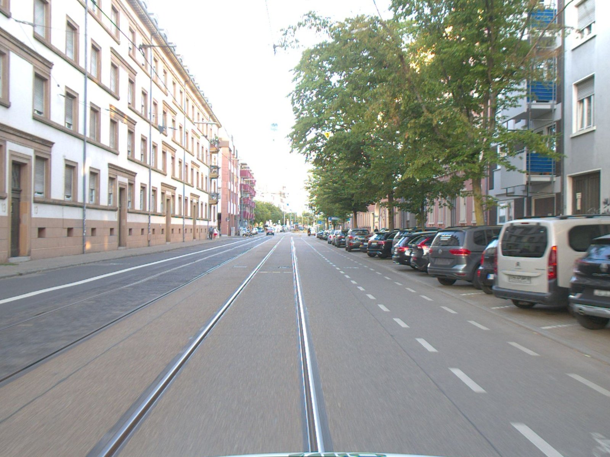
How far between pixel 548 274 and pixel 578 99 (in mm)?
15359

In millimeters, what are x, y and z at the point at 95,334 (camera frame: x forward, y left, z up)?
(8399, 2855, -1380)

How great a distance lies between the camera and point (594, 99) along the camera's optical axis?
22415mm

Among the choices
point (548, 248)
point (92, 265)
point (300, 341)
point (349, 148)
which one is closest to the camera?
point (300, 341)

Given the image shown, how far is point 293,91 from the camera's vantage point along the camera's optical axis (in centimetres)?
3747

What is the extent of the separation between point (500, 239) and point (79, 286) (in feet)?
32.6

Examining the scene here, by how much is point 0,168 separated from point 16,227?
8.79 ft

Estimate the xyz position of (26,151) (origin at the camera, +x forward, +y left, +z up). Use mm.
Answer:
(24016, 10881, 2855)

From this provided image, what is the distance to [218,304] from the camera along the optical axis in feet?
38.6

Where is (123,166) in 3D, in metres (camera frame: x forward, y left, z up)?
(37.89, 11.18, 3.61)

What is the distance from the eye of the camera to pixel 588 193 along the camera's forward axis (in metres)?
22.9

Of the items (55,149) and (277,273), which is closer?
(277,273)

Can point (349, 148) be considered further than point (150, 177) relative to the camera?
No

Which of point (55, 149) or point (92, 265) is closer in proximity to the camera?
point (92, 265)

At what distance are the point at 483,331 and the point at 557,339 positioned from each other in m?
1.07

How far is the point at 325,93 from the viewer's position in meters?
36.0

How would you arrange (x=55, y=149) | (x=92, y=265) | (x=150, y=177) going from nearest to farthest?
(x=92, y=265) < (x=55, y=149) < (x=150, y=177)

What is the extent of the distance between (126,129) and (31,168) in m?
14.5

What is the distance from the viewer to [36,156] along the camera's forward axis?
81.7ft

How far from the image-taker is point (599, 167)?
21.8m

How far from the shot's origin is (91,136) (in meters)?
32.1

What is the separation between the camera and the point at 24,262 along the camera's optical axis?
23.1 metres

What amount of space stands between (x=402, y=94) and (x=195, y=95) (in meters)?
49.0
